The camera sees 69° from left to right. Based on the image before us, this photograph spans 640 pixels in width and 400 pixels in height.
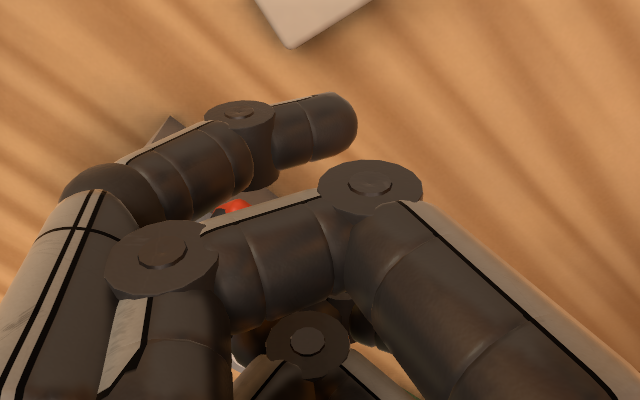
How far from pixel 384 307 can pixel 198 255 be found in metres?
0.026

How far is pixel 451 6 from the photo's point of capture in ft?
0.726

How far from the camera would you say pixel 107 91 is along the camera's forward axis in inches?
9.73

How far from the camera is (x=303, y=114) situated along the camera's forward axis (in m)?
0.107

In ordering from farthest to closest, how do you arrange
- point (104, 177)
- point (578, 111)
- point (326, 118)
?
point (578, 111), point (326, 118), point (104, 177)

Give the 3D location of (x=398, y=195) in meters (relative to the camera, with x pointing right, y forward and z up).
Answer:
(0.013, 0.074, 0.001)

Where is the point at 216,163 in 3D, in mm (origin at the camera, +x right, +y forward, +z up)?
(-21, 93, 7)

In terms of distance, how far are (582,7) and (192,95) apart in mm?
198

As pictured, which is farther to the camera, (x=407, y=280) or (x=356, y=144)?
(x=356, y=144)

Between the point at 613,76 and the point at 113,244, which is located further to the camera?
the point at 613,76

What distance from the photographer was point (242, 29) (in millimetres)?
228

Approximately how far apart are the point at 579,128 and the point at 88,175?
25.6 centimetres

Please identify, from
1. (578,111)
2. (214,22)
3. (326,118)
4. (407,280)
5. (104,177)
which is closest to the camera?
(407,280)

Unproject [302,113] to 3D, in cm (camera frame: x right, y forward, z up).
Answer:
(-0.4, 10.7, 2.0)

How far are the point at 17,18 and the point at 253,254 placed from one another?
0.233 m

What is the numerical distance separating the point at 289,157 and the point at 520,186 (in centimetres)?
21.3

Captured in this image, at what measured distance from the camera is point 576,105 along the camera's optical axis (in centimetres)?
24.9

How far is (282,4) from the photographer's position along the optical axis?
0.206 meters

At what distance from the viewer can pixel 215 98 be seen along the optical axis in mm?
249

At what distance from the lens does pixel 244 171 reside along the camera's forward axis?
98 mm

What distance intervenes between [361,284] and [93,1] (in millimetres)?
221

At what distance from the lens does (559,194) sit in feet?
0.922

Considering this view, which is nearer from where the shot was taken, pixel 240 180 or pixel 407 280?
pixel 407 280
